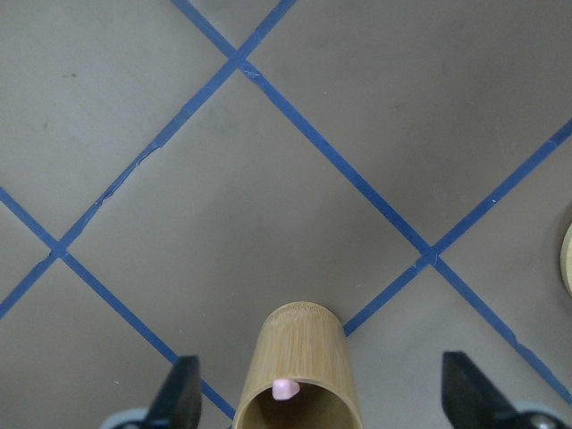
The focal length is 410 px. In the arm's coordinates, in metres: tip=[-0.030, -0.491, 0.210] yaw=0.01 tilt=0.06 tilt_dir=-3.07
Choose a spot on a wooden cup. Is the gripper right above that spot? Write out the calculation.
Wooden cup: pixel (300, 346)
Where the gripper would land: (316, 256)
Offset right in the picture ≈ -0.011 m
Offset up in the picture ≈ -0.047 m
Picture right, in the arm's axes = (cos(yaw), sin(yaw)) = (cos(0.01), sin(0.01)) = (1.000, 0.010)
Picture up, in the arm's axes = (-sin(yaw), cos(yaw)) = (-0.010, 1.000)
Move = offset right · picture right + offset up · picture up = -0.011 · (1.000, 0.010) + (-0.047) · (-0.010, 1.000) = (-0.011, -0.047) m
Target = tip + move = (-0.030, -0.491) + (-0.011, -0.047) = (-0.041, -0.538) m
Distance to move = √((-0.011)² + (-0.047)²) = 0.048 m
Lined up (within 0.02 m)? 0.048 ≥ 0.02, so no
